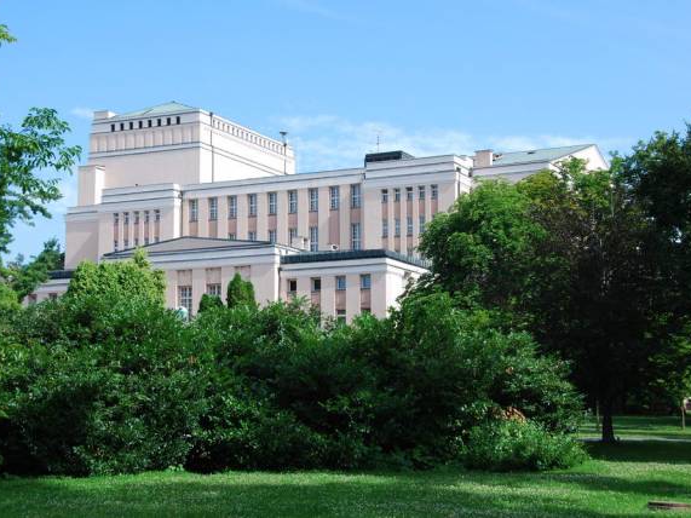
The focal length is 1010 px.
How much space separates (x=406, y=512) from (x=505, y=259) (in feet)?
118

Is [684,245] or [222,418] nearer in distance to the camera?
[222,418]

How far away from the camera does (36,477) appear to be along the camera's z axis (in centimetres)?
1916

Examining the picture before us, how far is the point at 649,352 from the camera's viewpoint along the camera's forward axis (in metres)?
30.1

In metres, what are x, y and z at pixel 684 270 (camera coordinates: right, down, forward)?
(9.61, 0.33, 28.83)

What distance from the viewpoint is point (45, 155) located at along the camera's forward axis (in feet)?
52.5

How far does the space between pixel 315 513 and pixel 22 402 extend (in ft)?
27.9

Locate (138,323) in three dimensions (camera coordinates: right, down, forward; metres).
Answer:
(-4.40, 1.38, 21.51)

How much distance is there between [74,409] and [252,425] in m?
3.60

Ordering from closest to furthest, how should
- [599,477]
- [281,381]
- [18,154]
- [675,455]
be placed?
[18,154], [599,477], [281,381], [675,455]

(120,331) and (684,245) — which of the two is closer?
(120,331)

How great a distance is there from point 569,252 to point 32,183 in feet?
65.4

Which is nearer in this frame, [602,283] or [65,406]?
[65,406]

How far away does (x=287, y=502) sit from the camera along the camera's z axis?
14.5m

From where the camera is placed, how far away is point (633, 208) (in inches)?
1276

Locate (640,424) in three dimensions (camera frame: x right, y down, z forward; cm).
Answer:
(1694, 948, 5832)

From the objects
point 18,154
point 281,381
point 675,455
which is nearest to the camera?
point 18,154

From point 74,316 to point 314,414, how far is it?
5.62 m

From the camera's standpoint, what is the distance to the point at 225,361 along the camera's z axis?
22.2m

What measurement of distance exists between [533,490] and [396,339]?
7.74 meters

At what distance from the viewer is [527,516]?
42.8ft

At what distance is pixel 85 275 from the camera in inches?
2070

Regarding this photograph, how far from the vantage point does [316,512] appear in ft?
44.3
